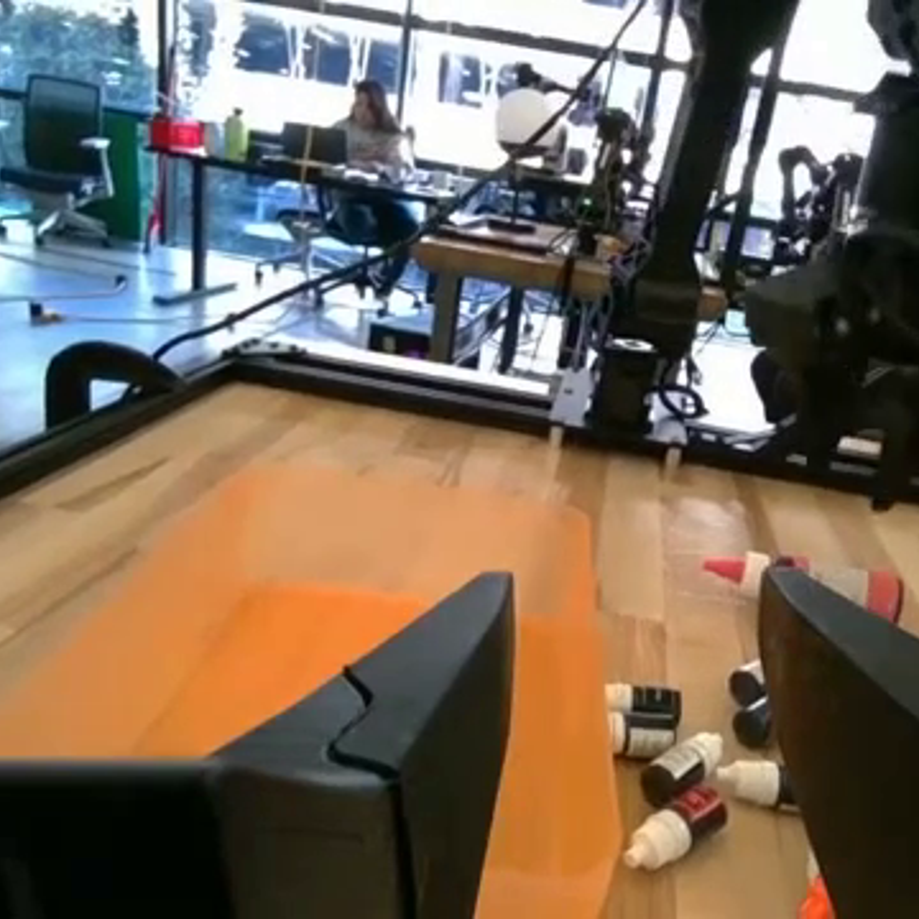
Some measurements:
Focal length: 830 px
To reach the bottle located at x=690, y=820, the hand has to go right.
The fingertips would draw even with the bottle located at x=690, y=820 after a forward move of 6.1 in.
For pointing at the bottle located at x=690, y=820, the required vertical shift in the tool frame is down.
